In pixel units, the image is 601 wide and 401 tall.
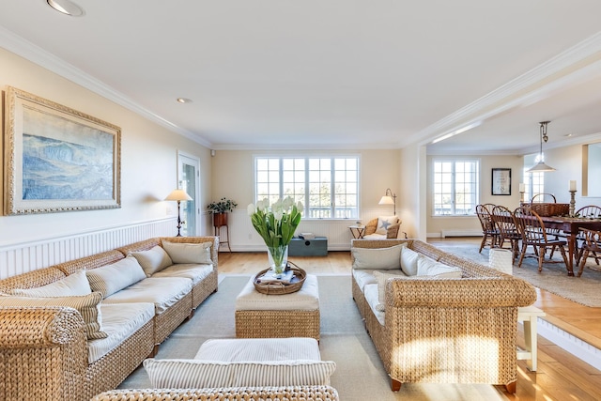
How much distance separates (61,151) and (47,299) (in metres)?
1.45

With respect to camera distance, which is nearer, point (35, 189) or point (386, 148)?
point (35, 189)

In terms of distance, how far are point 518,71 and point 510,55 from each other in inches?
16.8

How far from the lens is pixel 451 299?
1.66 meters

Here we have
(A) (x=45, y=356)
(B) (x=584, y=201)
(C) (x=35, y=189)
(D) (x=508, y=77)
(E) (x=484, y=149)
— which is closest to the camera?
(A) (x=45, y=356)

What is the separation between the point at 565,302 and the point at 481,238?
4.89 metres

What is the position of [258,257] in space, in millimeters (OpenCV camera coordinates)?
(-868, 1190, 5766)

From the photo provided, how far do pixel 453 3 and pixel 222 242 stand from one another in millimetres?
5726

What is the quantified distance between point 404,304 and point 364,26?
5.98ft

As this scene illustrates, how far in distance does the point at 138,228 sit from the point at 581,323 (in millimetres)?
4751

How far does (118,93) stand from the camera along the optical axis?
10.0 ft

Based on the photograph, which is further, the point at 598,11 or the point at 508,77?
the point at 508,77

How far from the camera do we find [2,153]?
1.97 m

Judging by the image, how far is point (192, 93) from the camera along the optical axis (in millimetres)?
3090

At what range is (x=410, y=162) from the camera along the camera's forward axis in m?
5.71

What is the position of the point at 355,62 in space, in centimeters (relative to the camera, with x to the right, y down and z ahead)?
(47, -118, 237)

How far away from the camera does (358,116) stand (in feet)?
13.3

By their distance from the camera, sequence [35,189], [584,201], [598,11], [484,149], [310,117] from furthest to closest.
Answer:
[484,149] → [584,201] → [310,117] → [35,189] → [598,11]

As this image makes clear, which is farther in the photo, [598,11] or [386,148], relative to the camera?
[386,148]

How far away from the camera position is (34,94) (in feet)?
7.19

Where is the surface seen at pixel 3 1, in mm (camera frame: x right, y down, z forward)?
(-1736, -1163, 1621)

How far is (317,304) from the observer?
7.57ft

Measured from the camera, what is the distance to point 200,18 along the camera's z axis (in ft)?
5.84
